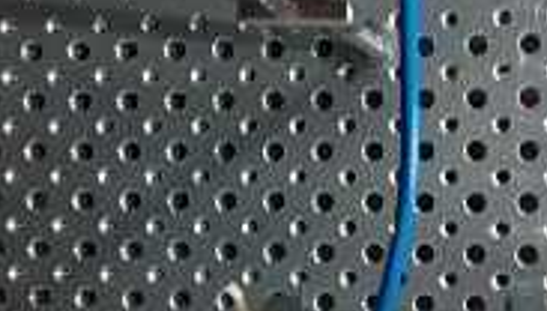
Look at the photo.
Input: From this vantage point, how far off is point column 34, row 219 in centimeters? Round it. Don't use digits.
Output: Thirty-nine centimetres.
Input: For this image, is point column 500, row 189 less than 20 centimetres away from the camera? Return a boolean.
Output: False
Input: Where along the depth axis is point column 136, row 309, counting from the camera in centimeters? Round it. Don't use digits.
Output: Thirty-eight centimetres.
Input: What's the depth to point column 189, row 237 in centimeters? Round it. Don't use digits.
Output: Thirty-seven centimetres.
Input: Is it more than 20 centimetres from the camera to point column 300, row 97? Return a boolean.
Output: True
Input: Let me know the depth of point column 85, row 231. (in centimeters) Round it. Don't use digits.
Output: Thirty-eight centimetres.
